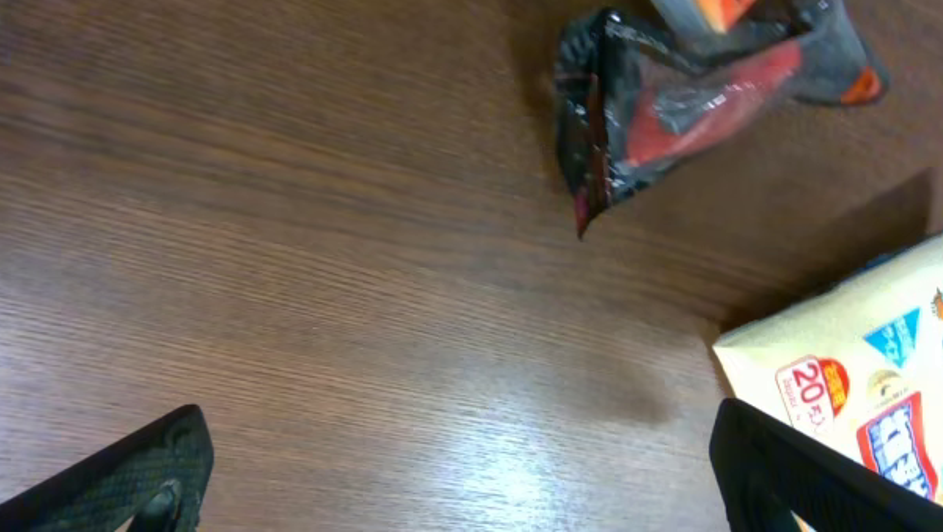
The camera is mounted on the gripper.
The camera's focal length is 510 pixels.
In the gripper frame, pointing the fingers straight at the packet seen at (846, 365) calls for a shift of 17.9 cm to the right and 8.1 cm down.
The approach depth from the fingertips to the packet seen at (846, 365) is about 11.8 cm.
